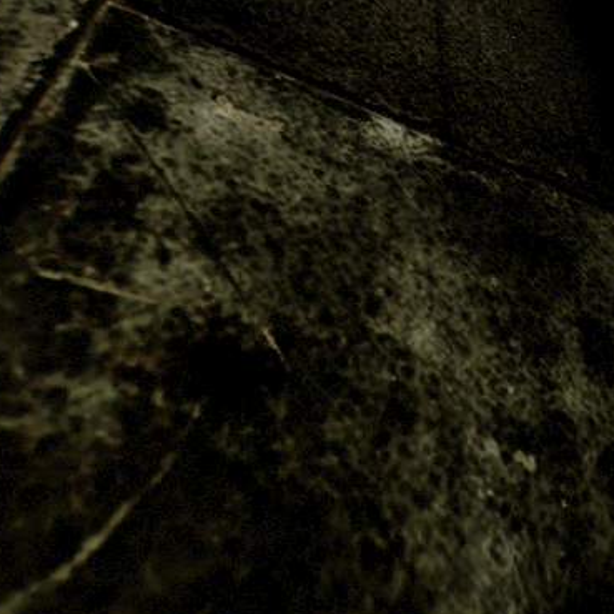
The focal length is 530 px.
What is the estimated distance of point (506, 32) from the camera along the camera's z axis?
464 centimetres

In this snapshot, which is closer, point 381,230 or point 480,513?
point 480,513

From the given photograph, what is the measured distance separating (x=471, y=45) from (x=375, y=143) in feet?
6.29

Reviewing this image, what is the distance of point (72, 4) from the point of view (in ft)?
9.14

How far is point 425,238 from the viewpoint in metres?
2.92

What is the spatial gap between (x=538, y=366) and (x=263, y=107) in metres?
2.08

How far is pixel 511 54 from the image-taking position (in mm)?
4461

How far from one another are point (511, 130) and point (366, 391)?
2.62 metres

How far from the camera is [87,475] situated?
1.85 m

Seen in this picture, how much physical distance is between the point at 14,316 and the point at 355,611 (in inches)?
61.3

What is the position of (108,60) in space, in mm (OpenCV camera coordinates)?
(-965, -1228, 2694)

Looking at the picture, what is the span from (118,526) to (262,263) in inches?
45.4

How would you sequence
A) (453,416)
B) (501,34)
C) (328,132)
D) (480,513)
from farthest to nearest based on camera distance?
(501,34)
(328,132)
(453,416)
(480,513)

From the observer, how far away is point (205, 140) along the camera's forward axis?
2676mm

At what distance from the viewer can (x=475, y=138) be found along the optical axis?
359 cm

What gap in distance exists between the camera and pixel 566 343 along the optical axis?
294cm

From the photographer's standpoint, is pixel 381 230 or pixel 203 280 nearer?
pixel 203 280

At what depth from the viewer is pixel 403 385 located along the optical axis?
2419 mm

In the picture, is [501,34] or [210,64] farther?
[501,34]

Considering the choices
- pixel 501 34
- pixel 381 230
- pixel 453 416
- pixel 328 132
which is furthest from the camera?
pixel 501 34

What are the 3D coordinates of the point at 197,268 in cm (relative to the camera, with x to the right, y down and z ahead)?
(-45, -17, 233)

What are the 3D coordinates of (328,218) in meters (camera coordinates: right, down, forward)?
(0.12, -0.46, 2.73)

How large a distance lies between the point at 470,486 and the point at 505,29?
4.31 metres
